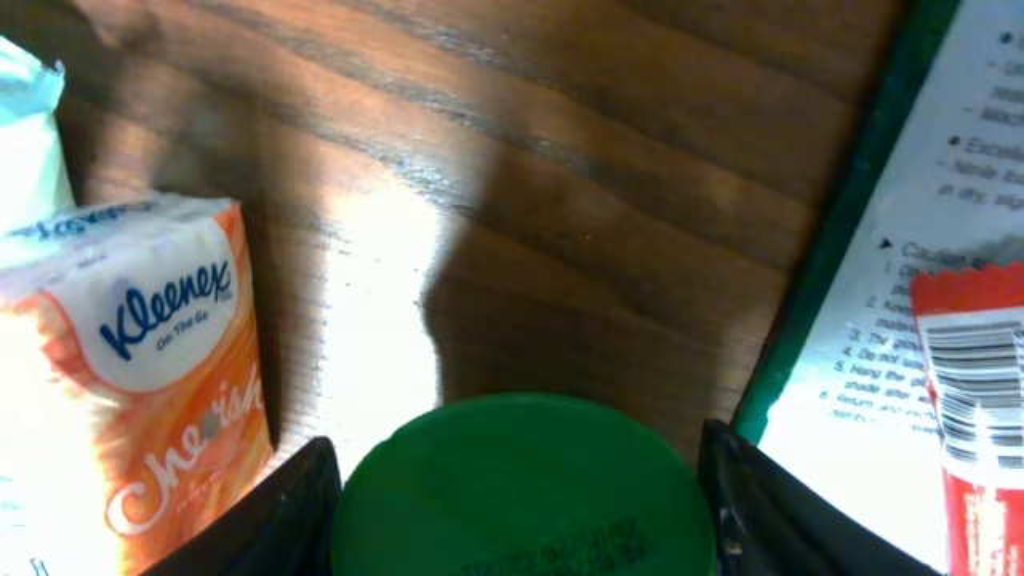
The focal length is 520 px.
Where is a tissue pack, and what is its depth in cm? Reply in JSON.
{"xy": [160, 368], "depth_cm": 8.9}
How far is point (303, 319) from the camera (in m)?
0.122
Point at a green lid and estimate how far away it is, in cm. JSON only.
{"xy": [512, 456], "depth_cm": 8.4}
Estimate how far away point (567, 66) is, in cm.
9.3
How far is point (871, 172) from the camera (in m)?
0.087
